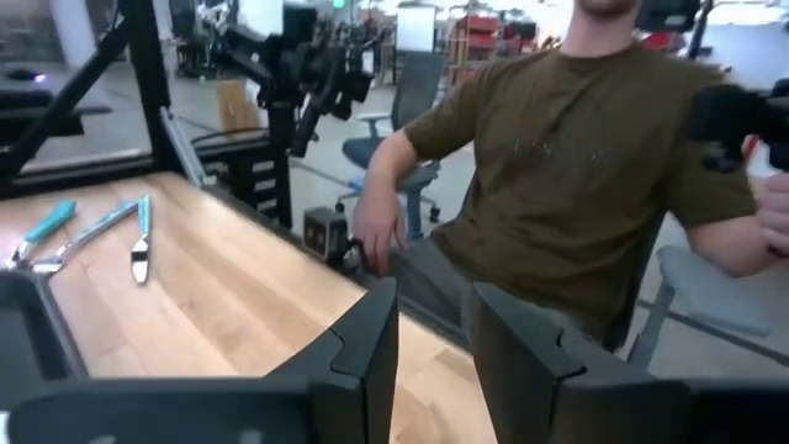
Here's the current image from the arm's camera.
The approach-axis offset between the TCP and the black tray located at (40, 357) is 168 mm.
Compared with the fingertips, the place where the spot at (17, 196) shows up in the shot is higher.
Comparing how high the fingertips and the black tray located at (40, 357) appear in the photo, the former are higher.
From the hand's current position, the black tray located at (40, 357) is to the left.
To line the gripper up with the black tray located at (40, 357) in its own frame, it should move 302 mm to the left and 155 mm down.
